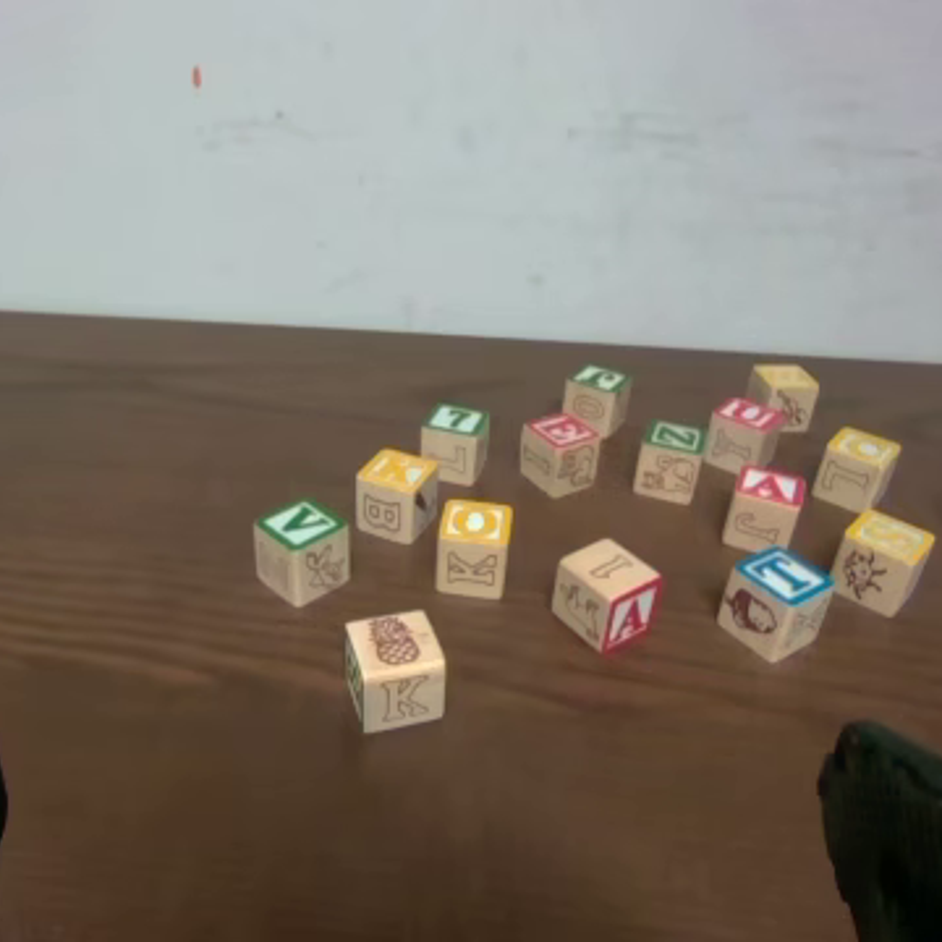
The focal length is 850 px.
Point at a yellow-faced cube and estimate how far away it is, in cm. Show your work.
Pixel: (472, 548)
Edges: (469, 594), (477, 503)
Apparent span = √((477 - 469)² + (594 - 503)²) = 91 px
Real span ≈ 4.0 cm
Distance from the camera = focal length × real span / apparent span = 850 × 4.0 / 91 = 37.4 cm
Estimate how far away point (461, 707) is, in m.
0.32
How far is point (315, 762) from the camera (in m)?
0.30
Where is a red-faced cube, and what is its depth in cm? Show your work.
Pixel: (770, 495)
Edges: (730, 503), (796, 520)
Apparent span = √((796 - 730)² + (520 - 503)²) = 68 px
Real span ≈ 2.9 cm
Distance from the camera = focal length × real span / apparent span = 850 × 2.9 / 68 = 36.2 cm
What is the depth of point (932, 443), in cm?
49.8
